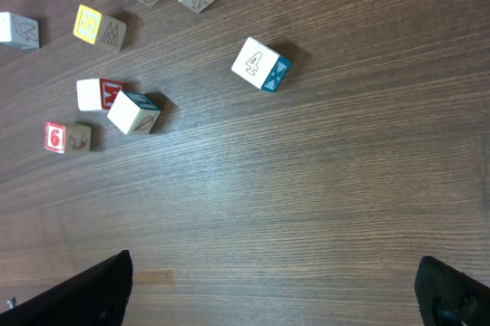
alignment move for the block at (261, 66)? Reply in plain English.
10 millimeters left and 44 millimeters up to line up with the block at (261, 66).
How far does the cube at (134, 113) sit from the gripper fingertips? Tell me briefly.
Roughly 231 millimeters.
would 300 millimeters of forward travel leave the gripper short of the block at (261, 66)
no
